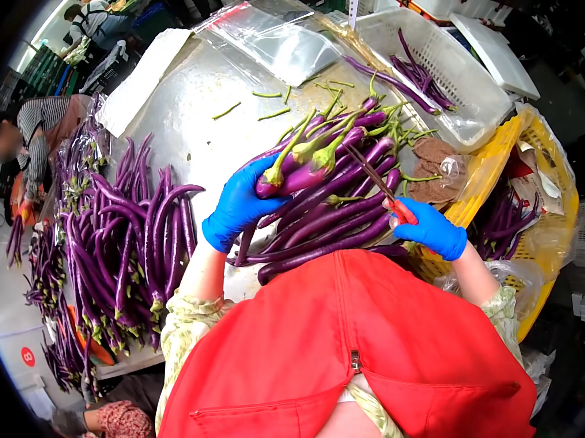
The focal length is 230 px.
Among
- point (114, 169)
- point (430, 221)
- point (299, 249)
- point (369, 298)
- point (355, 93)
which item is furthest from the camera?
point (114, 169)

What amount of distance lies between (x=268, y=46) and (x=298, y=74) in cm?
17.3

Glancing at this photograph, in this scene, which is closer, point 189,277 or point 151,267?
point 189,277

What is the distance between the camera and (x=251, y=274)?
0.520m

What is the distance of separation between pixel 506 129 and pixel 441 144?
0.920ft

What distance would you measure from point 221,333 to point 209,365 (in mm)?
47

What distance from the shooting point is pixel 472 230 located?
0.518 metres

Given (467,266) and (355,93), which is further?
(355,93)

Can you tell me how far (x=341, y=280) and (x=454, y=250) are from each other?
0.170m

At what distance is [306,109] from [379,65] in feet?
0.865

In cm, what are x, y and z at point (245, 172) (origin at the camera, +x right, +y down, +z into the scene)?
(-6.5, -6.3, 30.0)

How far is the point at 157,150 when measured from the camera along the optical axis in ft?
1.946

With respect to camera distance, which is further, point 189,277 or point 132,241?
point 132,241

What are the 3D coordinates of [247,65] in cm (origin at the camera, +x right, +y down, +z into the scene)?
(-14.9, -47.0, 56.2)

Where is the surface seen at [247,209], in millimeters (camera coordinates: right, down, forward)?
(-62, -13, 302)

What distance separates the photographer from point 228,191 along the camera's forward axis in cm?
30.2

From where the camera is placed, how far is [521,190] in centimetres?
53.2

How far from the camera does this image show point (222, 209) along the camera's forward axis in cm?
30.6

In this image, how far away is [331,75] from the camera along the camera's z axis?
529 millimetres

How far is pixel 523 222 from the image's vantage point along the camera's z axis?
52.0 cm

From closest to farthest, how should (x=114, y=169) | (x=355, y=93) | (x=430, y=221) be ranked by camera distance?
(x=430, y=221), (x=355, y=93), (x=114, y=169)

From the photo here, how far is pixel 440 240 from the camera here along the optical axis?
260mm

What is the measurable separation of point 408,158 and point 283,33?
55.4 cm
